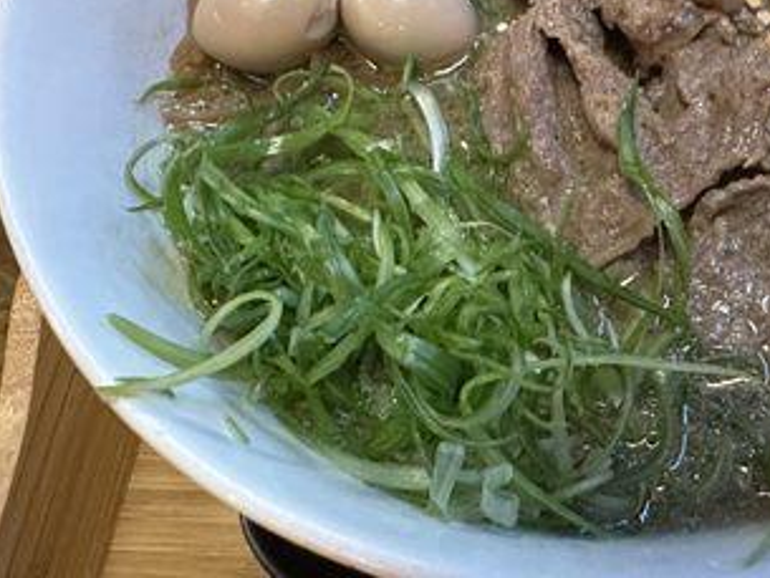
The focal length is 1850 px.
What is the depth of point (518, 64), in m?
0.376
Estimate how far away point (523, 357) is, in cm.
32.4
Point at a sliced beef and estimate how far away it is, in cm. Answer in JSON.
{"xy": [657, 46], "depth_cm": 38.3}
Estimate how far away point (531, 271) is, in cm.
33.7
